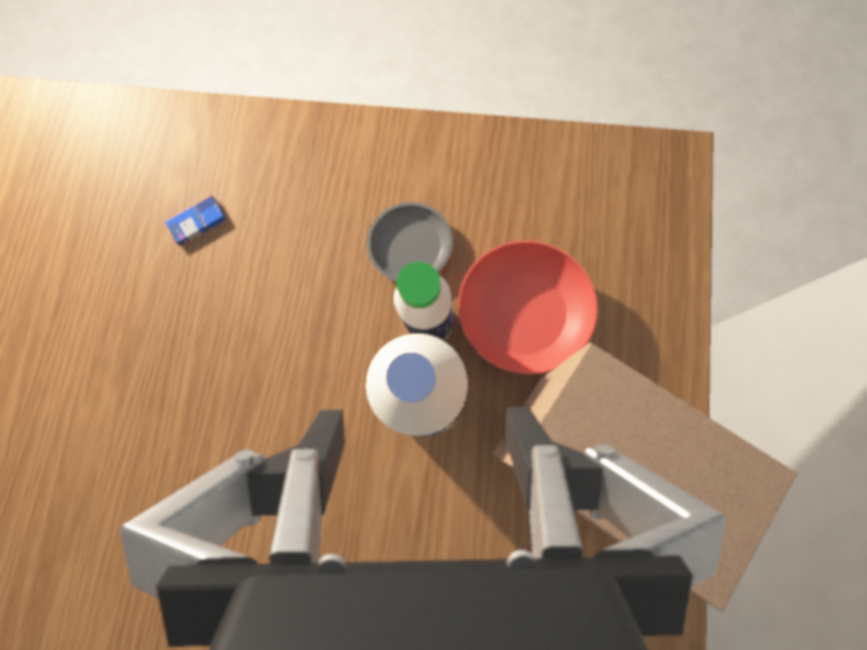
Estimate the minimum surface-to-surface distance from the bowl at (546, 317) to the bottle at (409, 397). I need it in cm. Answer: About 2.0 centimeters
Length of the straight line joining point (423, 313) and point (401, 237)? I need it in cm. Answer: About 14.2 centimeters
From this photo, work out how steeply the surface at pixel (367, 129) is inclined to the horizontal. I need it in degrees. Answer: About 0°
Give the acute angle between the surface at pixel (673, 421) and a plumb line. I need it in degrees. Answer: About 90°
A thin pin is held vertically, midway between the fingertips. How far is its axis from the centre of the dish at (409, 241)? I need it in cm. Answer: About 17.6 centimeters
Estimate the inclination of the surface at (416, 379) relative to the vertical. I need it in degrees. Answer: About 90°
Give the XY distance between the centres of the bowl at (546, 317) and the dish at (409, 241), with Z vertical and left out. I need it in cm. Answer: About 12.2 centimeters
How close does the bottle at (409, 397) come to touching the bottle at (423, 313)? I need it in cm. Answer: About 1.0 centimeters
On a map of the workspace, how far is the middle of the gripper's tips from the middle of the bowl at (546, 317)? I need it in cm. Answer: About 12.5 centimeters
